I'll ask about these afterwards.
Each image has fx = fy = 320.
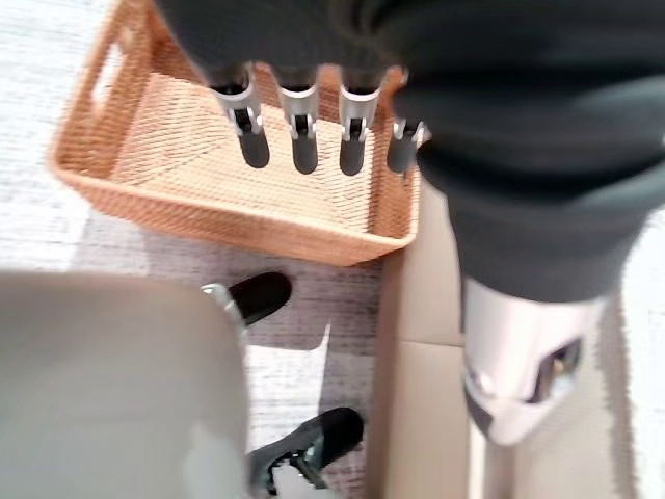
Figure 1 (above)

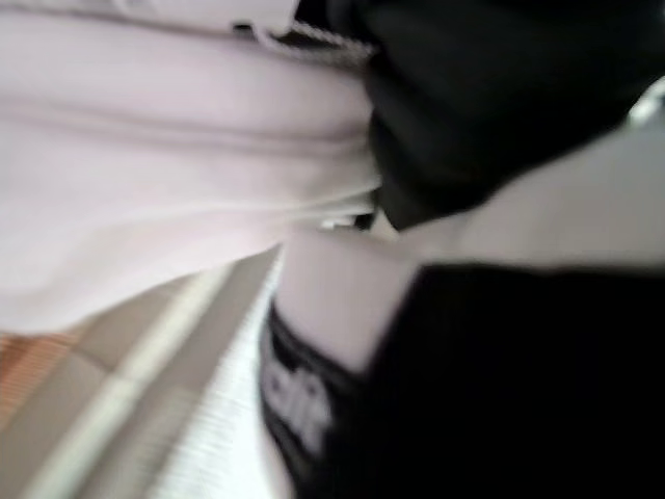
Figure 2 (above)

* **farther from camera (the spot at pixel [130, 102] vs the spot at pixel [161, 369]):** The spot at pixel [161, 369]
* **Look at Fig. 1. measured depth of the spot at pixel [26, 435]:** 11.5 centimetres
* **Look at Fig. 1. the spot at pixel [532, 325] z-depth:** 8.9 centimetres
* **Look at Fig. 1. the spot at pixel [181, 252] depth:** 60.6 centimetres
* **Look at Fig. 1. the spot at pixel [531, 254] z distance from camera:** 7.4 centimetres
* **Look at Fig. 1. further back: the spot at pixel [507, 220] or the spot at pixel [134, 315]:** The spot at pixel [134, 315]
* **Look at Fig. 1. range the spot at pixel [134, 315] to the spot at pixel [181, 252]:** 49.7 centimetres
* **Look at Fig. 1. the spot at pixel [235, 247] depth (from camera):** 62.6 centimetres
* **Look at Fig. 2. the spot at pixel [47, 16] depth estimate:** 7.2 centimetres
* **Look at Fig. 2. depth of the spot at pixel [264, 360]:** 7.9 centimetres
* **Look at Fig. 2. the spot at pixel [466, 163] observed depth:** 6.6 centimetres
